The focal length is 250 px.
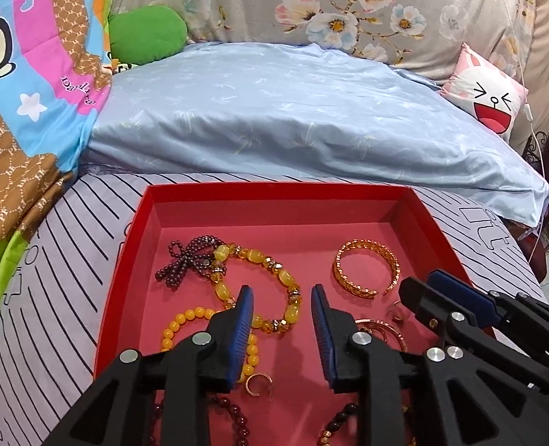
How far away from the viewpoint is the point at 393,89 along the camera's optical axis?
610 mm

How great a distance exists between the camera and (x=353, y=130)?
0.336 metres

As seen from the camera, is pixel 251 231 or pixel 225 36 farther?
pixel 225 36

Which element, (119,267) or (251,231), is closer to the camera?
(119,267)

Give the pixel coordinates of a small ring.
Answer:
[259,384]

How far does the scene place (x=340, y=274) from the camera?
18.9 cm

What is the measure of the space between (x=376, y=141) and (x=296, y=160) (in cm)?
12.7

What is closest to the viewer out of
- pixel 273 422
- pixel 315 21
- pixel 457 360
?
pixel 457 360

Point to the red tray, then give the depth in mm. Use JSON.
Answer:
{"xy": [277, 193], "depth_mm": 203}

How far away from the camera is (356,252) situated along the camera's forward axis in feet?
0.699

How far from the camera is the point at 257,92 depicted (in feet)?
1.323

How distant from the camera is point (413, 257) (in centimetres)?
20.6

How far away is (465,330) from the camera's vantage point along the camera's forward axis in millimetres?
75

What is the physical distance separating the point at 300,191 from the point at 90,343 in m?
0.211

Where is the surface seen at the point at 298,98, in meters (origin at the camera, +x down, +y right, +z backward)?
(-0.218, 0.042, -0.396)

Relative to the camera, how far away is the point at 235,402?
0.122 meters

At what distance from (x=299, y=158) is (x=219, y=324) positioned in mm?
309

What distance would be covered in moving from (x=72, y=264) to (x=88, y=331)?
75mm

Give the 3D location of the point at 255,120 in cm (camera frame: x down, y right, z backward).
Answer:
(-14.3, -2.7, -32.5)
